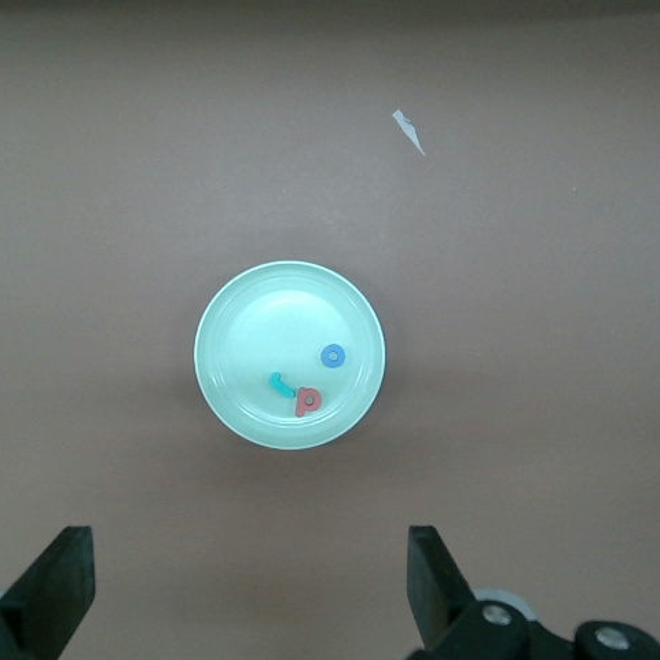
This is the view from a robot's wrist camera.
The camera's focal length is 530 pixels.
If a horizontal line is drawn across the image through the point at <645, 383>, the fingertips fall below it.
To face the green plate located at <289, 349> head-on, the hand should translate 1.3 centimetres right and 1.1 centimetres up.
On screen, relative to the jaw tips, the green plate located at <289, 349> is higher.
